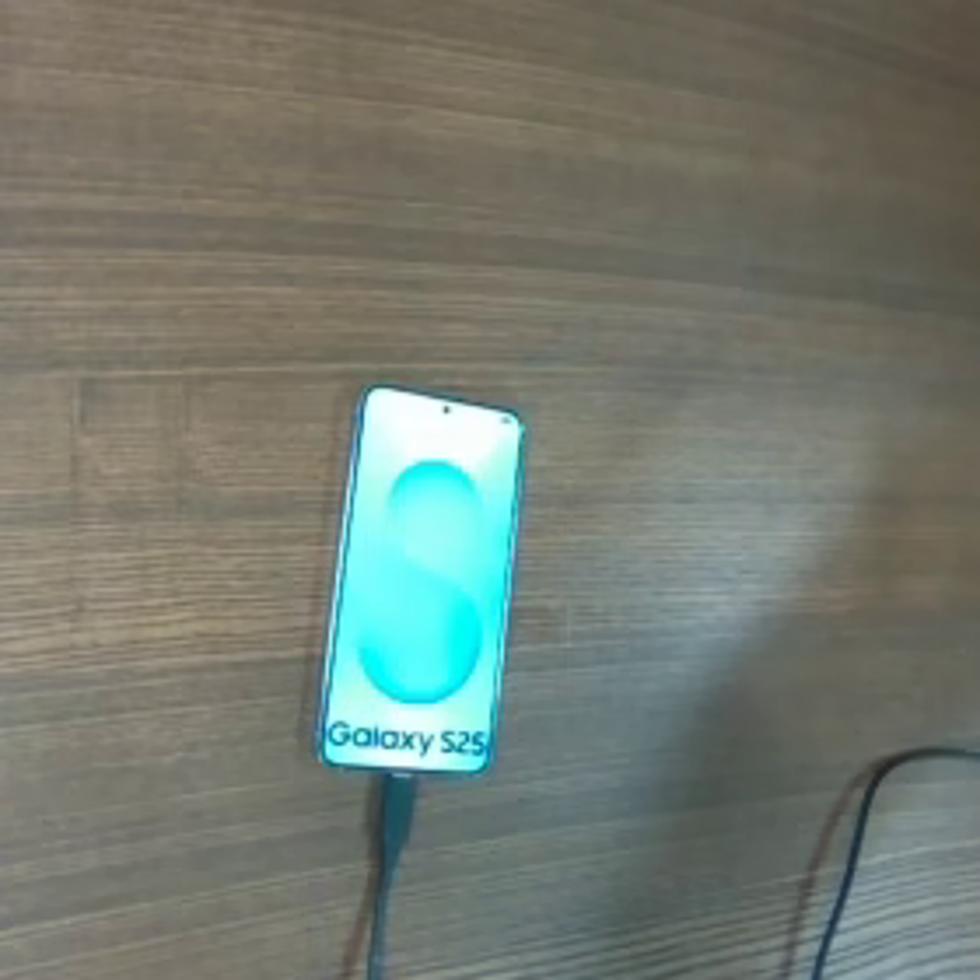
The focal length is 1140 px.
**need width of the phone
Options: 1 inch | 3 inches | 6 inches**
3 inches

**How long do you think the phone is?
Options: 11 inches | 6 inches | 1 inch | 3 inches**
6 inches

